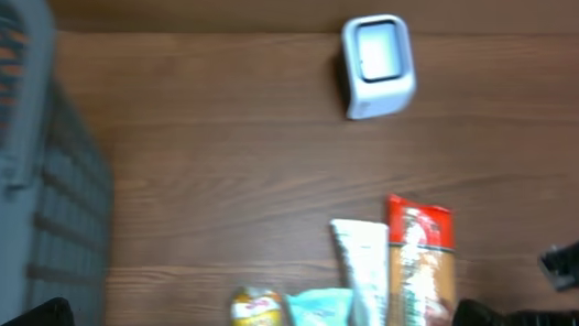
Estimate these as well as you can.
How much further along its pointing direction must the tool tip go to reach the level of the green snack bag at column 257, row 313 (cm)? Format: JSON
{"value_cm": 24.6}
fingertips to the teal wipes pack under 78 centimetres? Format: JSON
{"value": true}
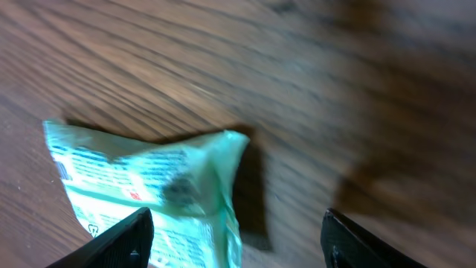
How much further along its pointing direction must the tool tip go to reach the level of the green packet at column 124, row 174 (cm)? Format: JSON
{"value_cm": 2.2}
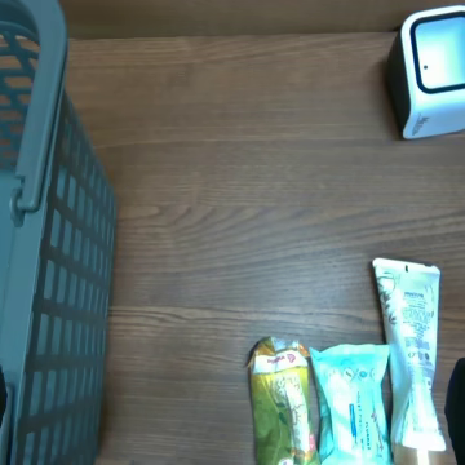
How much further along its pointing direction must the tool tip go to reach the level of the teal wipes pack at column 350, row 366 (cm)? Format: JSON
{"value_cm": 25.4}
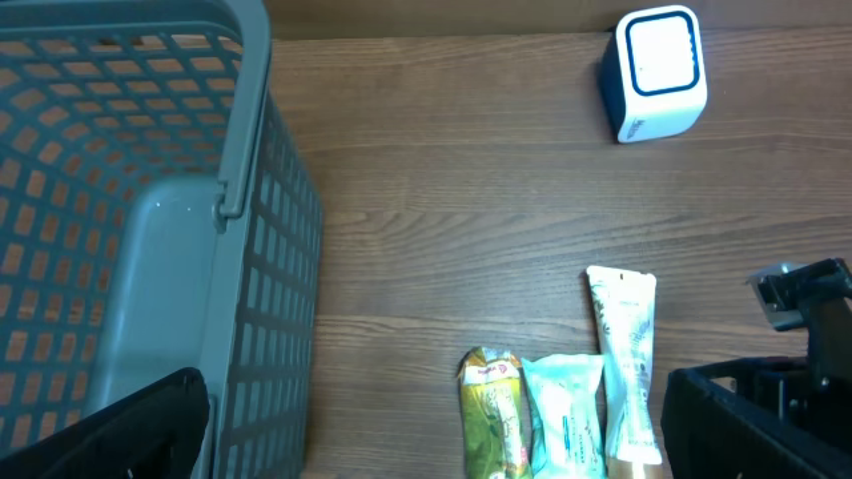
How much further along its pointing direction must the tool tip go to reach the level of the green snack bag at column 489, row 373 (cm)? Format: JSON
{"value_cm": 25.0}
